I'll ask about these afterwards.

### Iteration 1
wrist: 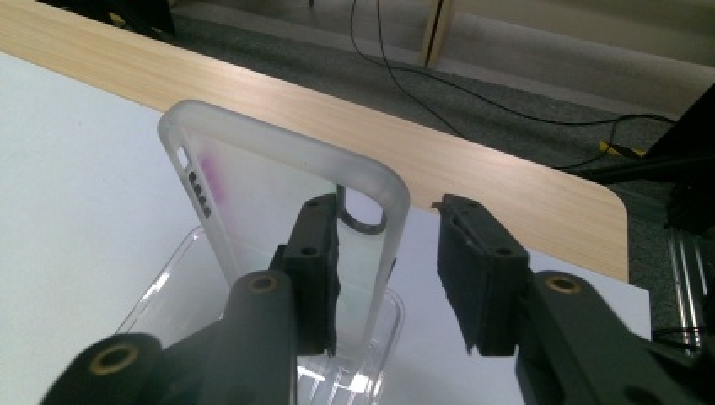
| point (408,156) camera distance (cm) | 32.1 |

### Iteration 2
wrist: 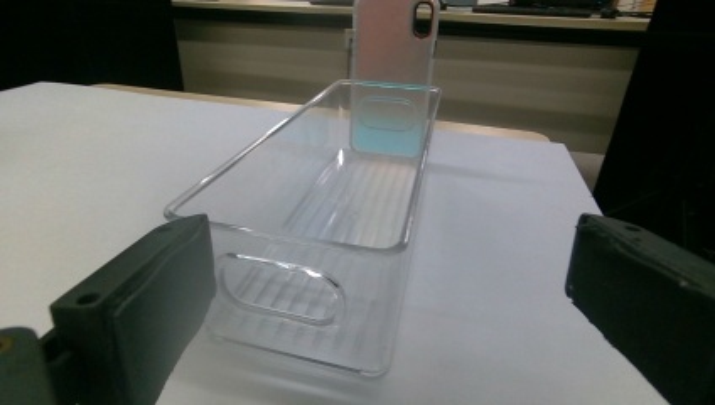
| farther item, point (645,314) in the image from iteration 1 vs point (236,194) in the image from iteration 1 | point (645,314) in the image from iteration 1 |
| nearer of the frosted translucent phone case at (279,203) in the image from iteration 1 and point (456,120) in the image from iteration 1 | frosted translucent phone case at (279,203) in the image from iteration 1 |
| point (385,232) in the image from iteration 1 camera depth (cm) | 8.8 |
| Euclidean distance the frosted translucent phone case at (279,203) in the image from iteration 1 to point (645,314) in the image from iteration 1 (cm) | 24.5 |
